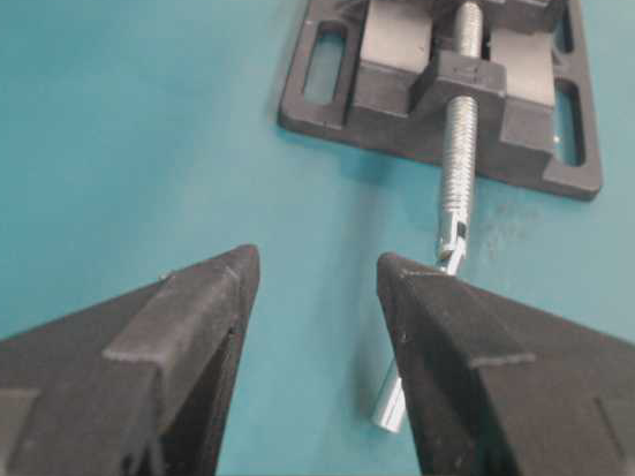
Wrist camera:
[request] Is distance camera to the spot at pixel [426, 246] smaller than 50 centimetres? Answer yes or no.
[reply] yes
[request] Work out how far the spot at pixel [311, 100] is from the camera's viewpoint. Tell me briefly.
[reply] The depth is 38.2 centimetres.
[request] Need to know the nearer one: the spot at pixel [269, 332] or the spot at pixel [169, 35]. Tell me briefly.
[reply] It looks like the spot at pixel [269, 332] is nearer.
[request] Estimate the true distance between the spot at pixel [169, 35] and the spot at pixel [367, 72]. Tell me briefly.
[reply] Around 11.0 centimetres, point to point.
